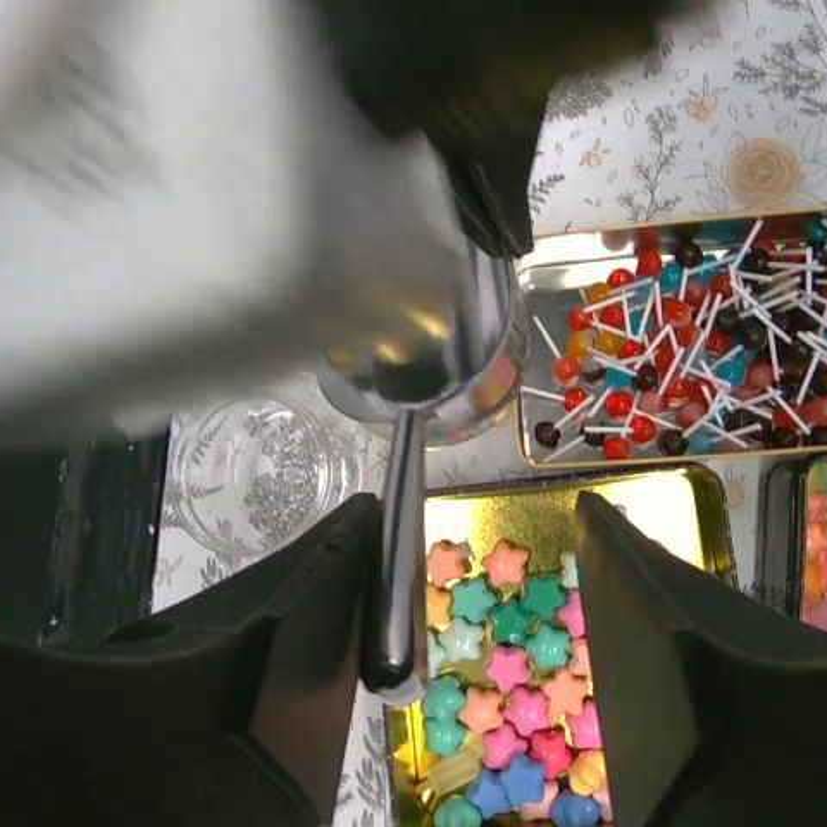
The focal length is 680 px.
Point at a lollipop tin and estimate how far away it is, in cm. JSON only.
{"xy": [752, 335], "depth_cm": 33.6}
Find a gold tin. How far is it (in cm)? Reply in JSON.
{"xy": [572, 262], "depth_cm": 37.1}
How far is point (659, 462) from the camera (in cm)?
31.5
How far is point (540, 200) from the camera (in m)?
0.387
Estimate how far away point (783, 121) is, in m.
0.373
